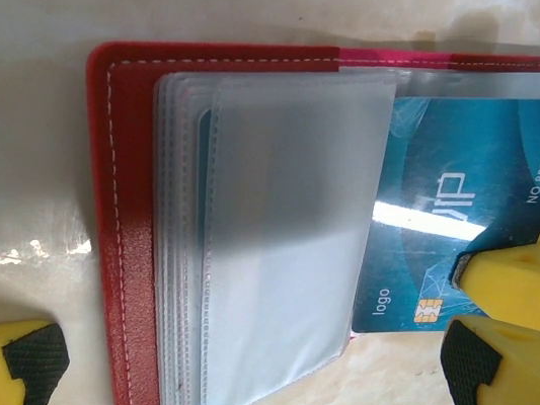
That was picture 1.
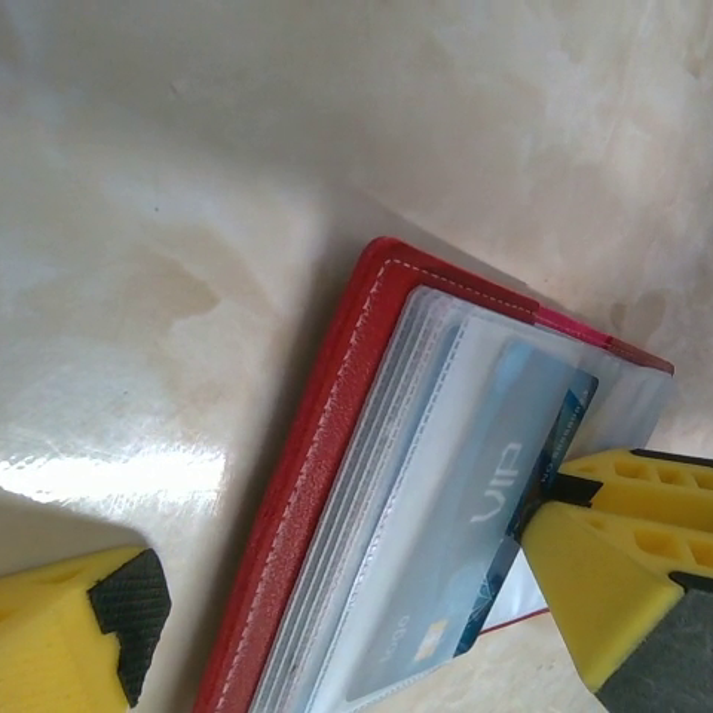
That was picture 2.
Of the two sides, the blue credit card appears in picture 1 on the right.
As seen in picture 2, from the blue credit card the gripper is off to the left.
